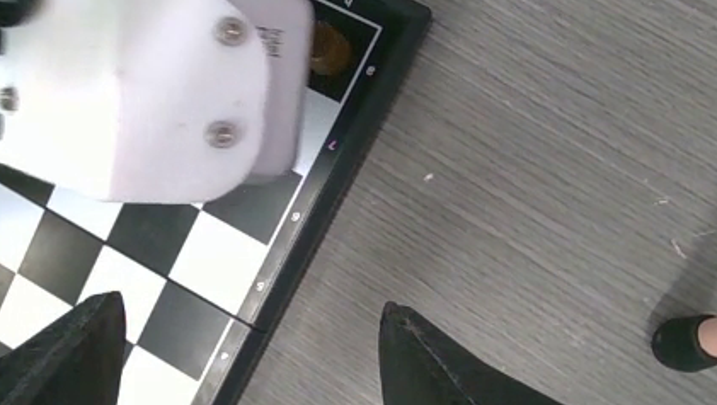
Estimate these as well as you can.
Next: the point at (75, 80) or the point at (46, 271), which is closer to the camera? the point at (75, 80)
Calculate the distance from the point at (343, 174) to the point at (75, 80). 161 mm
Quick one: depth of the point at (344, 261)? 308 mm
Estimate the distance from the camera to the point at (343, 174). 295 mm
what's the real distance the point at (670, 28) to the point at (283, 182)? 156 mm
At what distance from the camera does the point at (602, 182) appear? 297 mm
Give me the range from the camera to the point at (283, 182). 294 mm
